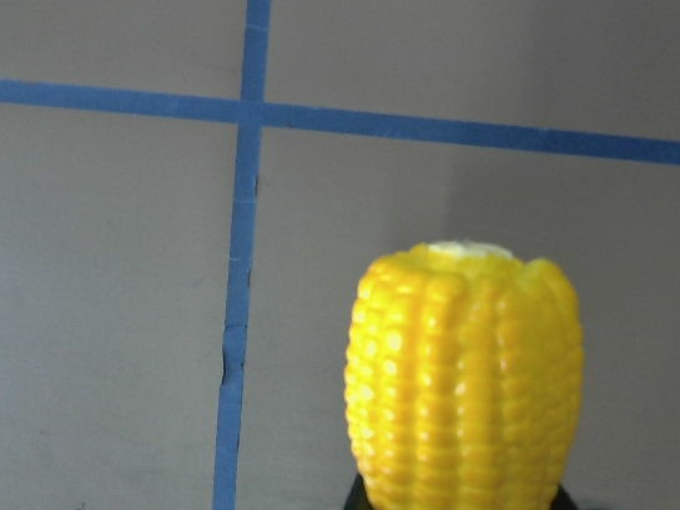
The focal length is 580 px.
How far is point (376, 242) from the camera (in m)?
0.247
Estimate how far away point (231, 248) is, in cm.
24.9
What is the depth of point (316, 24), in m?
0.237
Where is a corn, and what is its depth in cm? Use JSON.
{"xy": [464, 368], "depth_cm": 10.9}
